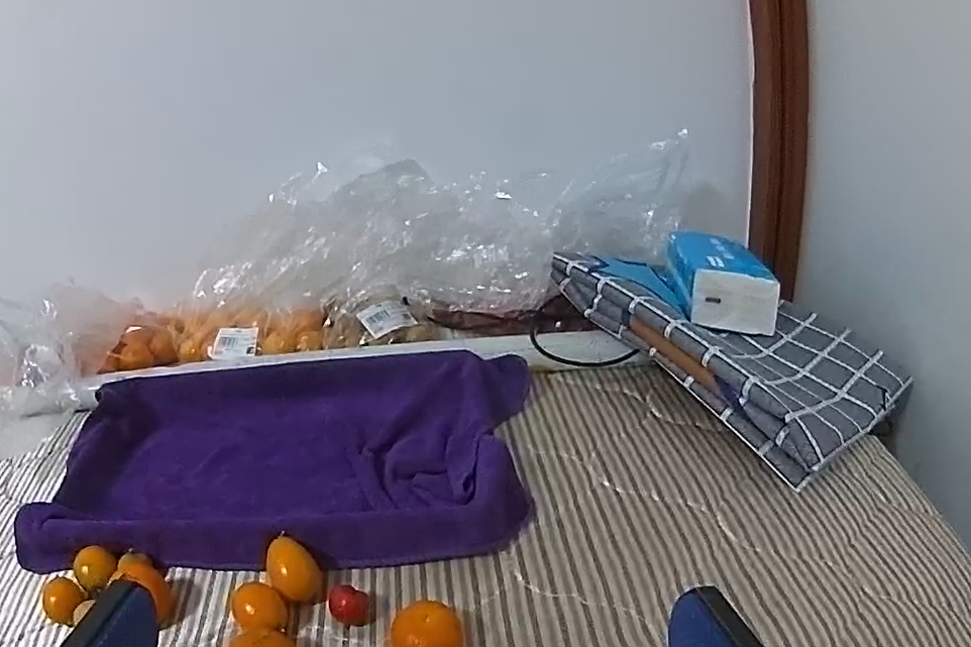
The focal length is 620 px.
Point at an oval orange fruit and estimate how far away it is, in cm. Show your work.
Pixel: (425, 634)
Edge pixels: (390, 636), (463, 636)
Size in pixels = 463 - 390 = 73 px
Real size ≈ 3.9 cm
Distance = focal length × real size / size in pixels = 620 × 3.9 / 73 = 33.1 cm
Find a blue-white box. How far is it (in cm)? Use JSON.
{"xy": [722, 288], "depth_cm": 50.9}
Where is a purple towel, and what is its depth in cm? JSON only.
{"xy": [380, 460], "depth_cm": 47.1}
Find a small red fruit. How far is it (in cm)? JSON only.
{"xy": [351, 607], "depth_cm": 34.7}
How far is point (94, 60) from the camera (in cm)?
54.9
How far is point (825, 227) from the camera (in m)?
0.582
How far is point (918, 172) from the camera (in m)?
0.405
